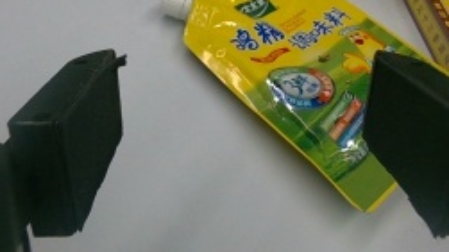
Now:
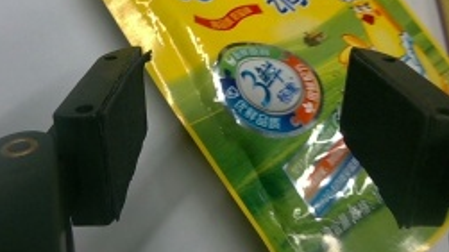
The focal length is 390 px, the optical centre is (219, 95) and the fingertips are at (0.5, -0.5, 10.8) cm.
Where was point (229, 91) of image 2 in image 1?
[278, 92]
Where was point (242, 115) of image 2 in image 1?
[288, 102]
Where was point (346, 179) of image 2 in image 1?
[358, 128]
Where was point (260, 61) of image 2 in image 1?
[293, 75]
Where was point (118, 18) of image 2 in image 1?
[209, 65]
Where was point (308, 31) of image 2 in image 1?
[320, 55]
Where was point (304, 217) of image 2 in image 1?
[335, 150]
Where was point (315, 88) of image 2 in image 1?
[329, 83]
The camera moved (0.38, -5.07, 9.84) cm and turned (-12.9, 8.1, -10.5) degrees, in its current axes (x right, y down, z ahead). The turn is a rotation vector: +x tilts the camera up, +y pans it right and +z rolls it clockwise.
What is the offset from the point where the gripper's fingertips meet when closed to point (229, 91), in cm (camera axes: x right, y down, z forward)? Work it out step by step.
Match in image 1: (278, 92)
Lens distortion: small
Without the rotation = (278, 92) rotated by (12.9, -8.1, 10.5) degrees = (231, 9)
Parallax in y = 9 - 91 = -82 px
Pixels from centre = 9 - 95 = -86 px
Depth = (focal length × move down - pixels from centre × move ahead) / parallax = (390 × (-5.07) - (-86) × 9.84) / (-82) = (-1977.3 - (-846.24)) / (-82) = -1131.06 / (-82) = 13.8 cm
Right of the camera = (x - centre x) × depth / focal length = (229 - 219) × 13.8 / 390 = 0.4 cm
Down from the camera = (y - centre y) × depth / focal length = (91 - 95) × 13.8 / 390 = -0.1 cm
Offset = (right, down, depth) - fingertips = (0.4, -0.1, 13.8) - (0.5, -0.5, 10.8) = (-0.1, 0.4, 3.0) cm
Between the fingers? no
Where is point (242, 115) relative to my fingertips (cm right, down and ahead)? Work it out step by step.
Match in image 1: (288, 102)
Lens distortion: small
Without the rotation = (288, 102) rotated by (12.9, -8.1, 10.5) degrees = (239, 22)
Parallax in y = 22 - 115 = -93 px
Pixels from centre = 22 - 95 = -73 px
Depth = (focal length × move down - pixels from centre × move ahead) / parallax = (390 × (-5.07) - (-73) × 9.84) / (-93) = (-1977.3 - (-718.32)) / (-93) = -1258.98 / (-93) = 13.5 cm
Right of the camera = (x - centre x) × depth / focal length = (242 - 219) × 13.5 / 390 = 0.8 cm
Down from the camera = (y - centre y) × depth / focal length = (115 - 95) × 13.5 / 390 = 0.7 cm
Offset = (right, down, depth) - fingertips = (0.8, 0.7, 13.5) - (0.5, -0.5, 10.8) = (0.3, 1.2, 2.7) cm
Between the fingers? no
